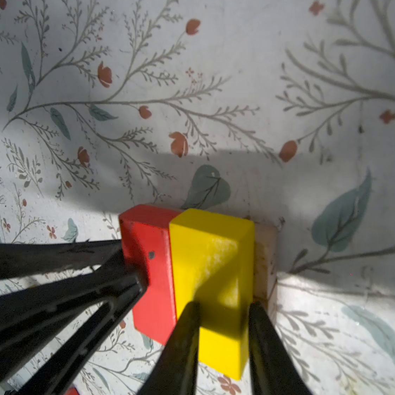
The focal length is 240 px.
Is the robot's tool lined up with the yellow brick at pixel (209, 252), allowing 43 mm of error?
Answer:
yep
